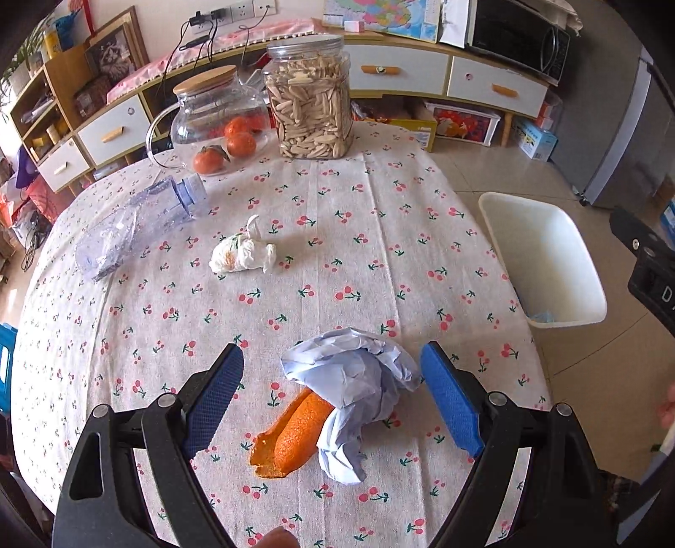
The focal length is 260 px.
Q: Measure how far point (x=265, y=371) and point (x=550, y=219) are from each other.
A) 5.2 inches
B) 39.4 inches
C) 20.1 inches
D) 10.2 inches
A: C) 20.1 inches
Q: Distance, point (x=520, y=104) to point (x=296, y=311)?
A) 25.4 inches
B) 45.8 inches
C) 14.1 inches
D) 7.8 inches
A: B) 45.8 inches
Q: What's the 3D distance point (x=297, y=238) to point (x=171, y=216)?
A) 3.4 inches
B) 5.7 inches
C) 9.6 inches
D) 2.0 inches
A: B) 5.7 inches
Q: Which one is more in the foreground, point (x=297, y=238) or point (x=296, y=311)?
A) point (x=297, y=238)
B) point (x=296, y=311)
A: B) point (x=296, y=311)
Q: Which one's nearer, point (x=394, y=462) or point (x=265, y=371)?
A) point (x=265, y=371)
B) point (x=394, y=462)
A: B) point (x=394, y=462)
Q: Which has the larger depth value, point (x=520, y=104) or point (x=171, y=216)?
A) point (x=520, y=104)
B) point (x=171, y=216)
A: A) point (x=520, y=104)
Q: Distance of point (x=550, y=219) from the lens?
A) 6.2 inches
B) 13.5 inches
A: B) 13.5 inches
